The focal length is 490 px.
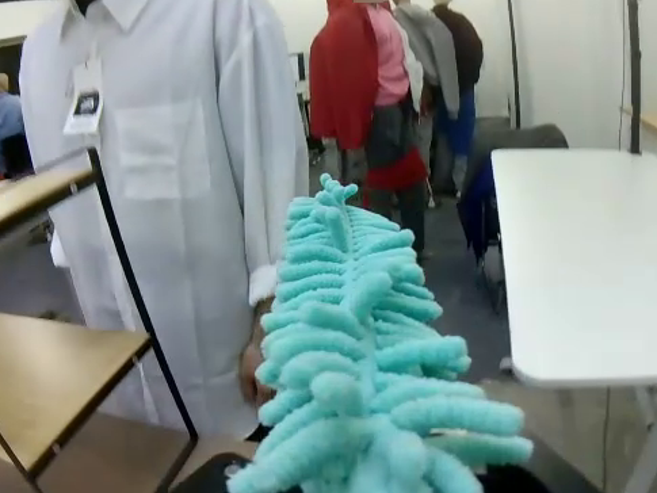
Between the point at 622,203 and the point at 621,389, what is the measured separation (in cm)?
91.1

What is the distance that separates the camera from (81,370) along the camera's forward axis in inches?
16.85

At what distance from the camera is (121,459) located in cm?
52.3

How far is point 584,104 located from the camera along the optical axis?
3052 mm

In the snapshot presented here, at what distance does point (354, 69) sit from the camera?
2152mm

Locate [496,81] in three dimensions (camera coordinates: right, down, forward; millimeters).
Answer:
(1637, -1621, 4423)

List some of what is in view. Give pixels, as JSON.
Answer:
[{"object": "duster", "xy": [362, 381]}]

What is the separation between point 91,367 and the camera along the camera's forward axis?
43.1 centimetres

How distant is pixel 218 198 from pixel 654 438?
0.805 meters

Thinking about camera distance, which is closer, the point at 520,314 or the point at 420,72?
the point at 520,314

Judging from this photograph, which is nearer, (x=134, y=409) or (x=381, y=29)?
(x=134, y=409)

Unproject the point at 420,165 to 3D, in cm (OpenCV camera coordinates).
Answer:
(47.9, -42.2, 250.2)

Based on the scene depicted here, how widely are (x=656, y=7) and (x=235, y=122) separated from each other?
323.6 centimetres

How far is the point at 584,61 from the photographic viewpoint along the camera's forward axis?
291.8 cm

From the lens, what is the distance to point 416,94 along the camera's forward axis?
228.4cm

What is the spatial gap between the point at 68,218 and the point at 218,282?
269 millimetres

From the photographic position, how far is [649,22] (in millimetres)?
2580

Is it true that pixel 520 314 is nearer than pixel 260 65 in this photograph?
No
